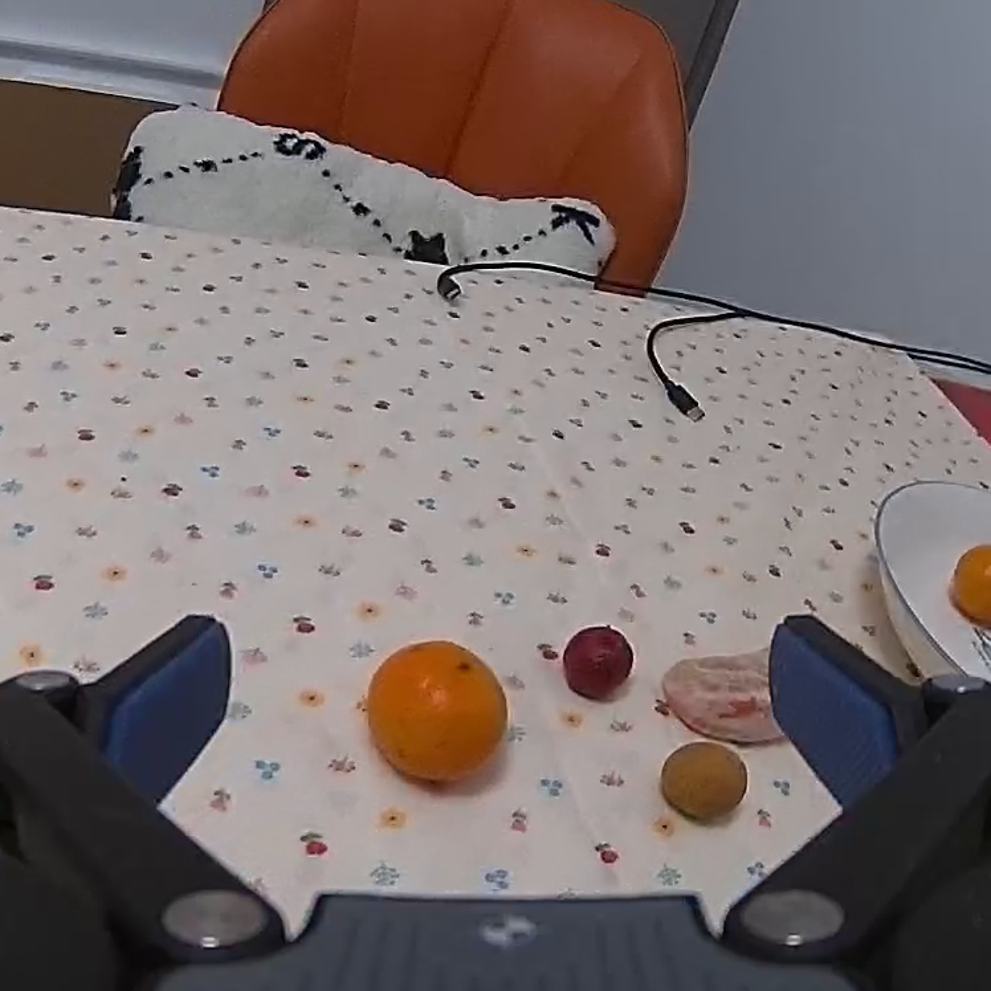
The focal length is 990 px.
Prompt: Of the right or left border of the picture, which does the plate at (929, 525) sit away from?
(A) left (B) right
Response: (A) left

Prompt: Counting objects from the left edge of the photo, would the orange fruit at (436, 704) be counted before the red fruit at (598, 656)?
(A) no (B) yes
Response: (B) yes

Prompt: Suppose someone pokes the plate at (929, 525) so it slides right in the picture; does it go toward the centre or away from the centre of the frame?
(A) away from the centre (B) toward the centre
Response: (A) away from the centre

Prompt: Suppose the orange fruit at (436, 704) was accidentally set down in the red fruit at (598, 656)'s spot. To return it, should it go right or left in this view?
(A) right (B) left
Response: (B) left

